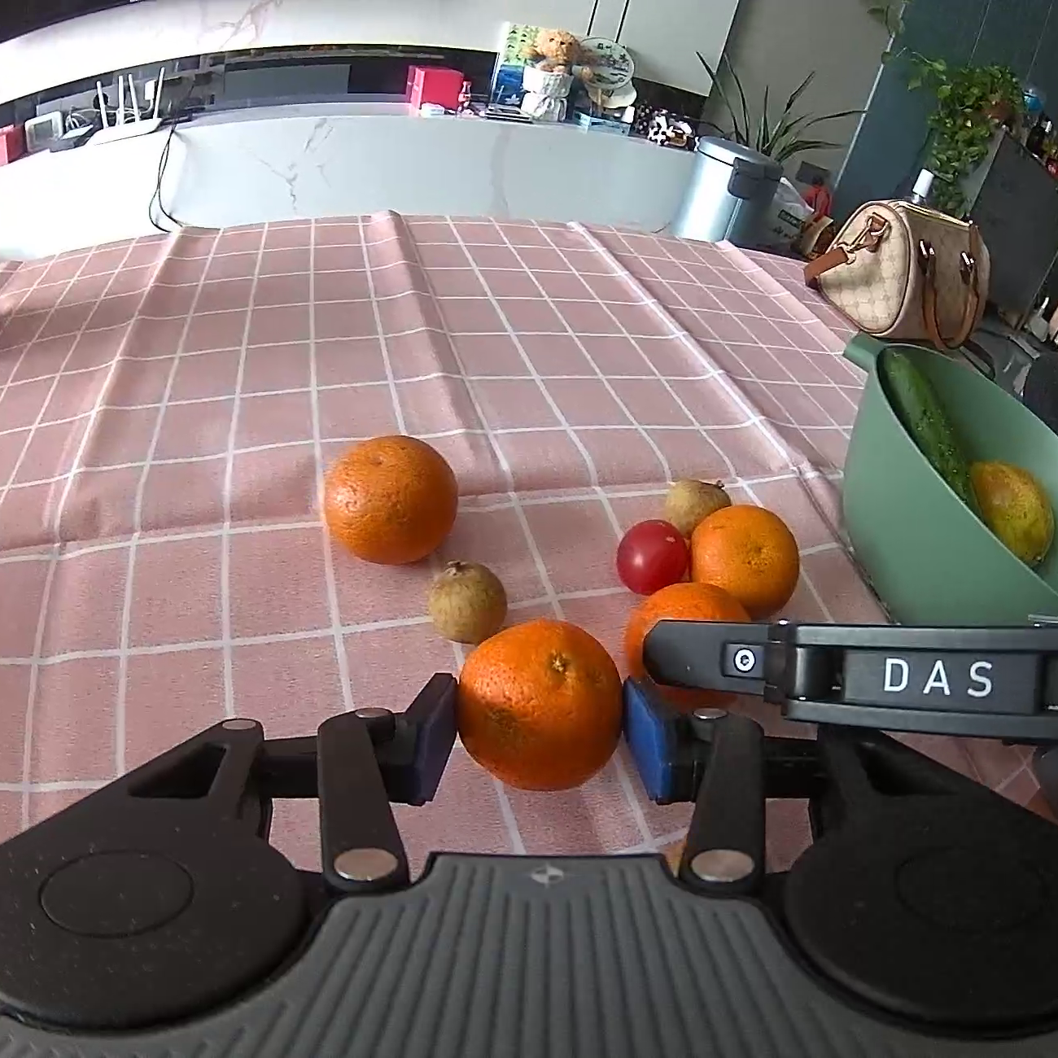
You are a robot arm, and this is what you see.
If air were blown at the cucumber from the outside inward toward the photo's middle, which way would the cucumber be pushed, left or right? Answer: left
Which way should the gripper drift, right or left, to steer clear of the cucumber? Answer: left
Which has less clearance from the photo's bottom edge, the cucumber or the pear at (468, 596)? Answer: the pear
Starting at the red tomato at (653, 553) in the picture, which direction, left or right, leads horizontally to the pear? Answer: left
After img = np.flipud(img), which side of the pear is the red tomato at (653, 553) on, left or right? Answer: right
